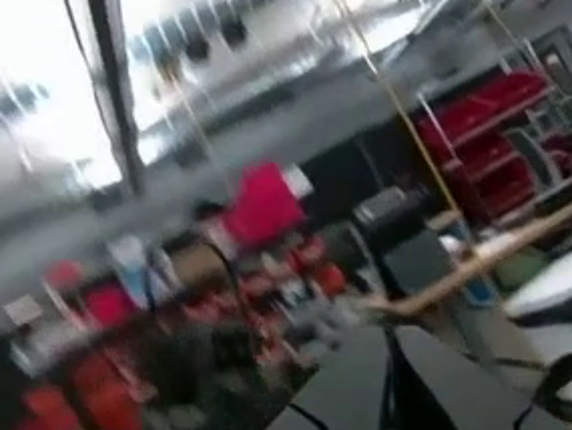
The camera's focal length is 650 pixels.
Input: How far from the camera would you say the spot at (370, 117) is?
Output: 4.63 meters.
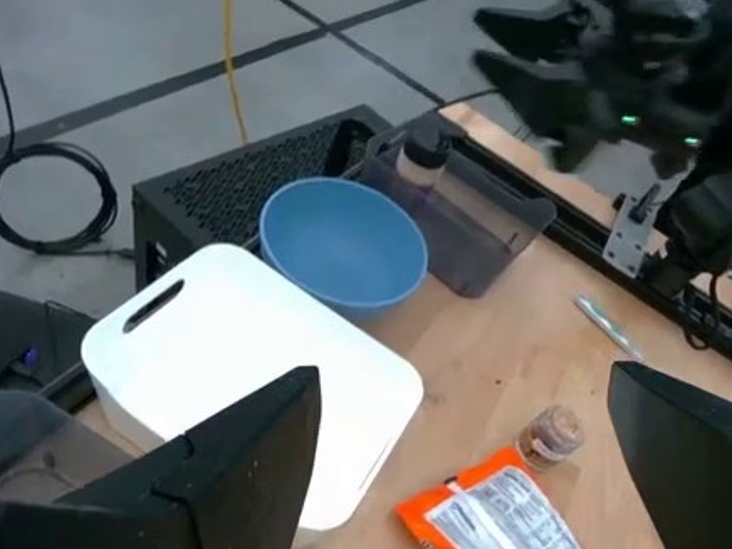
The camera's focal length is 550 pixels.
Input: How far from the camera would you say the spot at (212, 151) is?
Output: 1.91 meters.
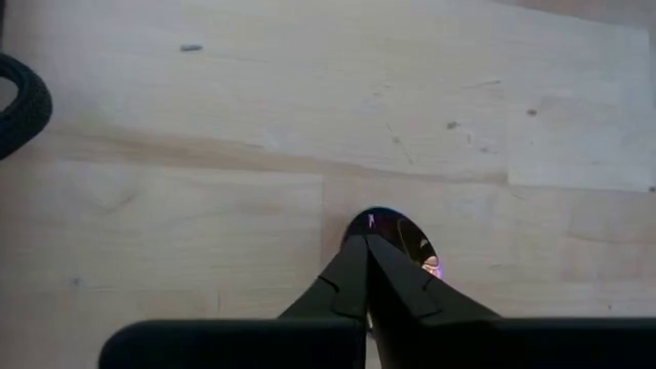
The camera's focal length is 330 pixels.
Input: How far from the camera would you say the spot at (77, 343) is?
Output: 0.11 meters.
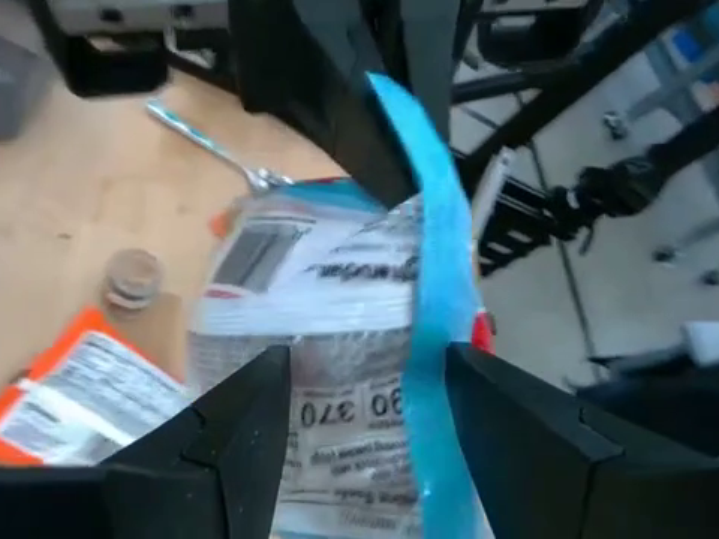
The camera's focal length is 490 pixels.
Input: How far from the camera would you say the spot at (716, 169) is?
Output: 3.61 meters.
